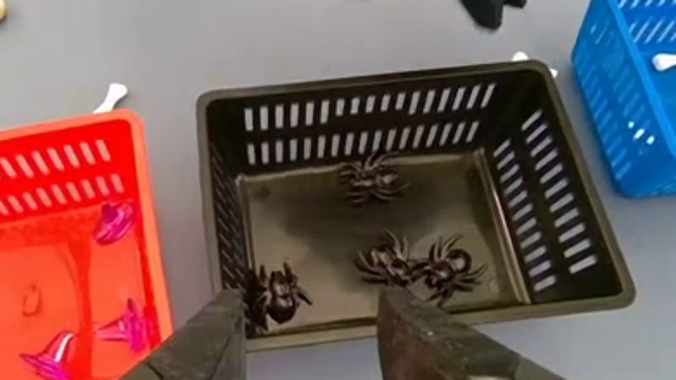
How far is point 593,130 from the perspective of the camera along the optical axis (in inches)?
12.56

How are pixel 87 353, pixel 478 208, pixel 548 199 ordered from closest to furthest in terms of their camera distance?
1. pixel 87 353
2. pixel 548 199
3. pixel 478 208

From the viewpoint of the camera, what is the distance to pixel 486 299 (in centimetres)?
26.7

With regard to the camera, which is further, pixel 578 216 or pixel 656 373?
pixel 656 373

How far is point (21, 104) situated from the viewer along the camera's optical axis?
0.286 m

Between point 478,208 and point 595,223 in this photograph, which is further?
point 478,208

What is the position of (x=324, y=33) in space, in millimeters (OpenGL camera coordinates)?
(-9, 89, -330)

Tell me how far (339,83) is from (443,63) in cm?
10.2

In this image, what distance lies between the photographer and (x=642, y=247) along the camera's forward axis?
0.292 meters

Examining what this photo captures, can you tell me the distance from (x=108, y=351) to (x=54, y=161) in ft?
0.286

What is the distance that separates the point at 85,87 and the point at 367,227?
0.170 meters

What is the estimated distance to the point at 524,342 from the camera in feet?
0.865

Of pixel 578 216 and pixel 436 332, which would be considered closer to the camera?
pixel 436 332

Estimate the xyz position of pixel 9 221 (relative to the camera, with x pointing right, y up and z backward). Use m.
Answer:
(-0.160, -0.015, -0.253)

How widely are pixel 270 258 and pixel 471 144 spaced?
116 millimetres

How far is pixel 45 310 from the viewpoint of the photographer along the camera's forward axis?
0.238 meters

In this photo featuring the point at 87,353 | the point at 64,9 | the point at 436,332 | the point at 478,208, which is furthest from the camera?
the point at 64,9

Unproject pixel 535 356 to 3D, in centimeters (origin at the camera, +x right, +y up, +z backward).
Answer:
(8.7, -7.5, -26.1)

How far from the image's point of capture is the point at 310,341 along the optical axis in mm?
197

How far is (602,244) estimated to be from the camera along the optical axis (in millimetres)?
232

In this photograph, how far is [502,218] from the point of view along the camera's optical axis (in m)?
0.286

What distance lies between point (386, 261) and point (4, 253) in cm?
18.3

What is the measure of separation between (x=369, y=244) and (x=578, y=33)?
0.183 metres
